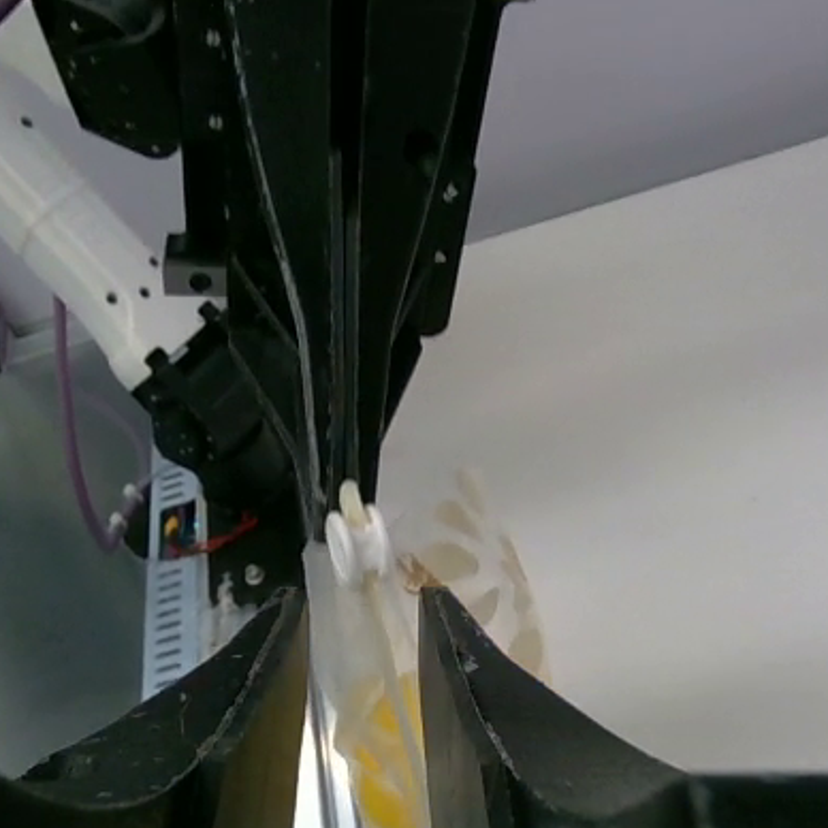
From fingertips to the slider at (355, 540), what's the distance? Roughly is fine. -> That's about 2 cm.
